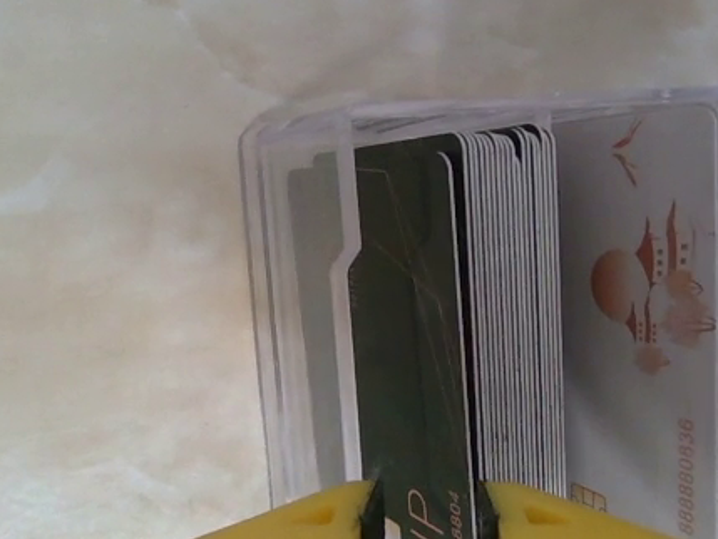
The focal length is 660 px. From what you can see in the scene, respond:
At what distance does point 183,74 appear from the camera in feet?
0.485

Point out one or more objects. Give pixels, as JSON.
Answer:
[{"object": "dark VIP card", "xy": [410, 323]}]

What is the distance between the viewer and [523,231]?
90 mm

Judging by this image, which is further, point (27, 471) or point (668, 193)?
point (27, 471)

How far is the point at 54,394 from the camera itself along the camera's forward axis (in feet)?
0.498

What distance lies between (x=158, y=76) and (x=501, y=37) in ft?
0.260

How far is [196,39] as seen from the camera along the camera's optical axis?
5.81 inches

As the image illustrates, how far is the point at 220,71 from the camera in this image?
149mm

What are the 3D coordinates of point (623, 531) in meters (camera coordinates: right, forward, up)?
(0.030, 0.071, -0.030)

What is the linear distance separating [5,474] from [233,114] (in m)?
0.094

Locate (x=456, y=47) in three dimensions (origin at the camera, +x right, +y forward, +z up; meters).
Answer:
(0.023, 0.155, 0.053)

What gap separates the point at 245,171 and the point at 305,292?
1.20 inches

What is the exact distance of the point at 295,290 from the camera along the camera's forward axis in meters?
0.156

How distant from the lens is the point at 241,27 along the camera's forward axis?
148 mm

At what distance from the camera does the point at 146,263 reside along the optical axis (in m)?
0.151

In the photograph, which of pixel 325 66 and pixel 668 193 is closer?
pixel 668 193

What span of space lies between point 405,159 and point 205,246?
7.1 cm
